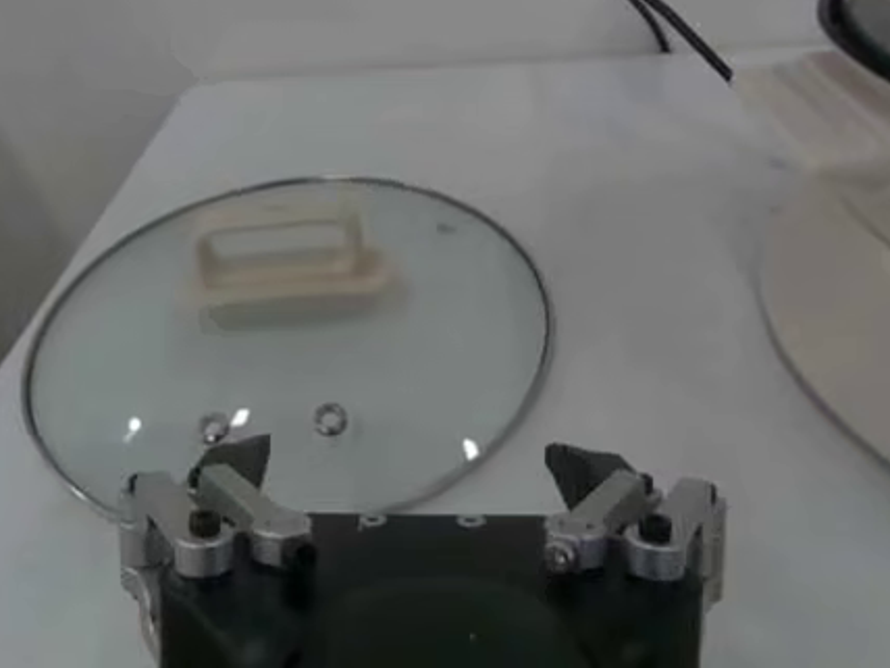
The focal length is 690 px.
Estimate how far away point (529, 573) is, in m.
0.141
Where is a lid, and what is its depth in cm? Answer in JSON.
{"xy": [317, 313], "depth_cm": 36.9}
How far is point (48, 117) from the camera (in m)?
0.678
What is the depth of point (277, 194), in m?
0.466
